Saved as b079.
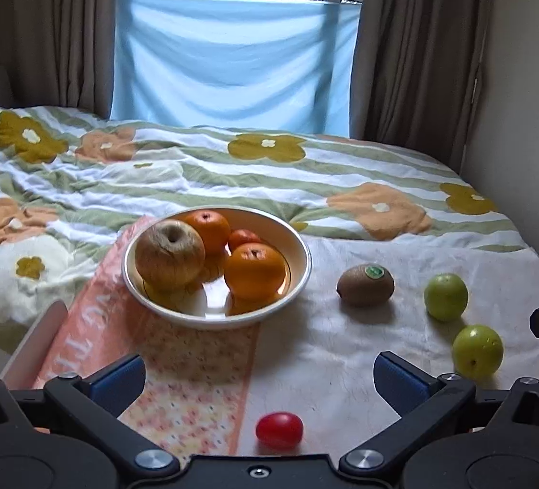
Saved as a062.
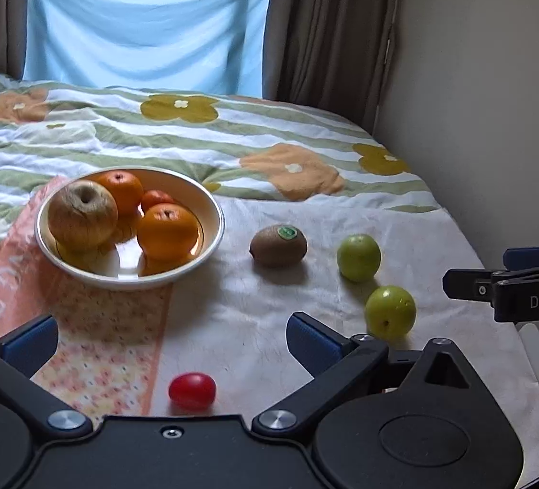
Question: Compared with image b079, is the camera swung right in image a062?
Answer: yes

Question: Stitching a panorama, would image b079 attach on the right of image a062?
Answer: no

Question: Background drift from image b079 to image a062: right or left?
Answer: left

